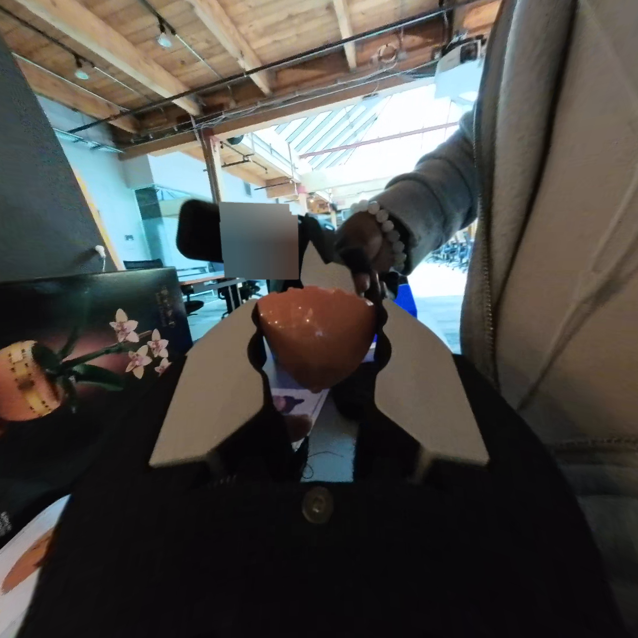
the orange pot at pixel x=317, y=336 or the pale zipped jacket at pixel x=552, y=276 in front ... The orange pot
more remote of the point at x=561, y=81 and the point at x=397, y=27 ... The point at x=397, y=27
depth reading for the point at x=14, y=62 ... 36 centimeters
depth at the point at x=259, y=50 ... 334 centimeters
